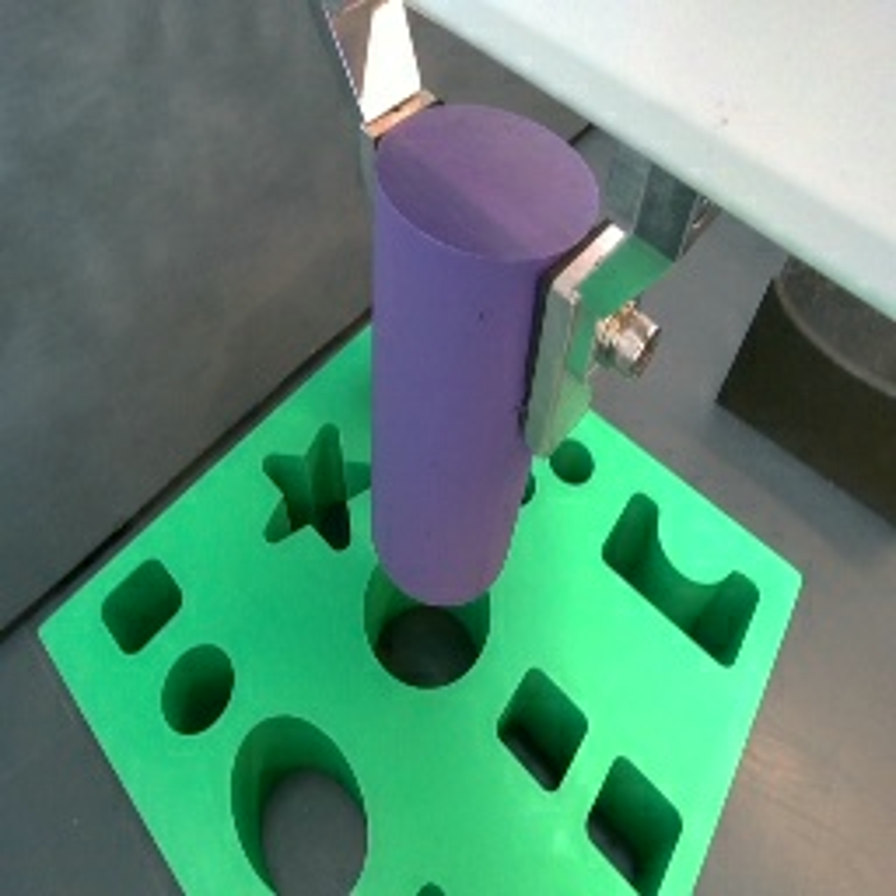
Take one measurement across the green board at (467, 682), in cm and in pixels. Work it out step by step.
Real span ≈ 25.1 cm
Opposite edges: (121, 557), (730, 778)
Span in the image = √((730 − 121)² + (778 − 557)²) = 648 px
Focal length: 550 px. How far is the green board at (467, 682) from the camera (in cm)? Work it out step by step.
Depth = focal length × real span ÷ span in the image = 550 × 25.1 ÷ 648 = 21.3 cm
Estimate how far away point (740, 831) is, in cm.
23.6
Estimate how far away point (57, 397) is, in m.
0.274
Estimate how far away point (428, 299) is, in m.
0.125
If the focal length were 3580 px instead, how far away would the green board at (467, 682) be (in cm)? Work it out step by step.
Depth = focal length × real span ÷ span in the image = 3580 × 25.1 ÷ 648 = 138.7 cm
